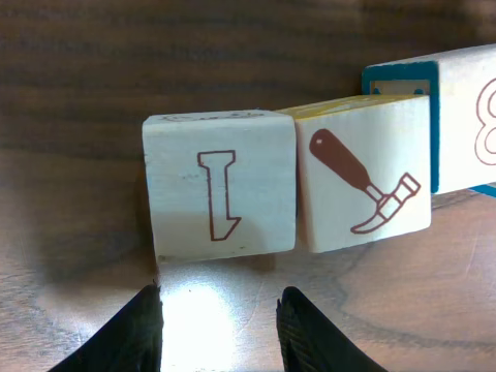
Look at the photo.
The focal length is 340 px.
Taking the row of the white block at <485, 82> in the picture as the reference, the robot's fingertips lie below it.
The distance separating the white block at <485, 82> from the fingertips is 3.3 inches.
